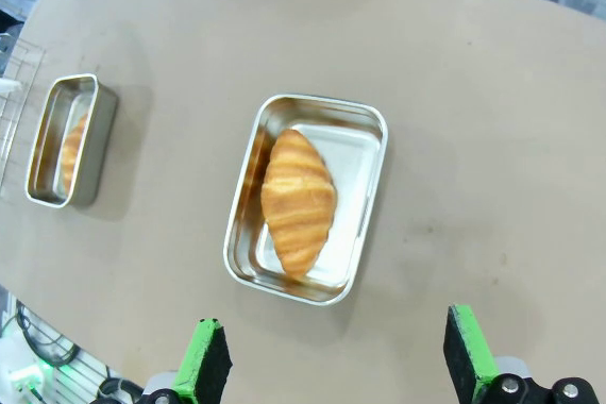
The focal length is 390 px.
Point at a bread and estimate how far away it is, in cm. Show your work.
Pixel: (299, 192)
Edges: (299, 133), (299, 276)
Apparent span = 276 − 133 = 143 px
Physical span ≈ 14.1 cm
Depth = focal length × physical span / apparent span = 390 × 14.1 / 143 = 38.5 cm
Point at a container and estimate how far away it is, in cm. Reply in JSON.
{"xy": [74, 96], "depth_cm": 48.1}
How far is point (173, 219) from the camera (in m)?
0.43
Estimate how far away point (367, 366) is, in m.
0.38
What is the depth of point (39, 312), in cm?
49.5
